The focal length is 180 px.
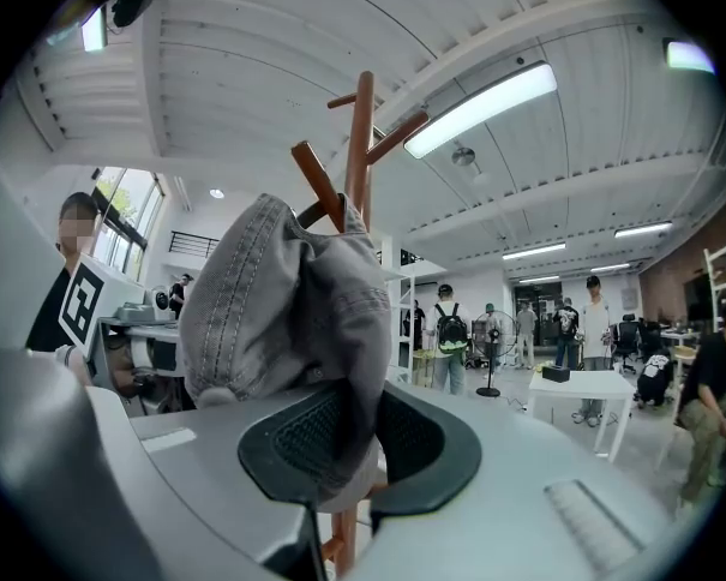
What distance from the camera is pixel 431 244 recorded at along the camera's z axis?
12.563 feet

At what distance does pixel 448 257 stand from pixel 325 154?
12.697 ft

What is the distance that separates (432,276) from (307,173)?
5552 mm

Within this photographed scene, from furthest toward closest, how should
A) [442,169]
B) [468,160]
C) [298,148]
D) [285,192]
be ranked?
[285,192]
[442,169]
[468,160]
[298,148]

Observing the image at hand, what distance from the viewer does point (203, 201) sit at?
2.314m

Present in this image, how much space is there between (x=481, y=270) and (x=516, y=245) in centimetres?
159.7

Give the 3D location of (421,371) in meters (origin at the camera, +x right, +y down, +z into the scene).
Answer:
(0.967, 1.328, 2.746)

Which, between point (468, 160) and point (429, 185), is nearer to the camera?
point (468, 160)

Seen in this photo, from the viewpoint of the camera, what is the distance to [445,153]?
5.110 feet

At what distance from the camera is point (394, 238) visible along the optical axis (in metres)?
3.056

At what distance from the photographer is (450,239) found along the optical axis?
354.7 centimetres

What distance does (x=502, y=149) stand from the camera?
4.352 ft

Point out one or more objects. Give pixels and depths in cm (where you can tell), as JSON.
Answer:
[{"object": "cap", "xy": [282, 307]}, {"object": "rack", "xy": [361, 144], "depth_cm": 19.7}]

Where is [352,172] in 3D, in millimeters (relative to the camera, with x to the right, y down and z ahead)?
(-12, -139, 192)

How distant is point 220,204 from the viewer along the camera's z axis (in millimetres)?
2502

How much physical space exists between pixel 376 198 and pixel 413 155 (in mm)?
1251

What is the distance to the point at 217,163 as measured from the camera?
1633 millimetres

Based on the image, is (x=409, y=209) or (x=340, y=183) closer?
(x=340, y=183)
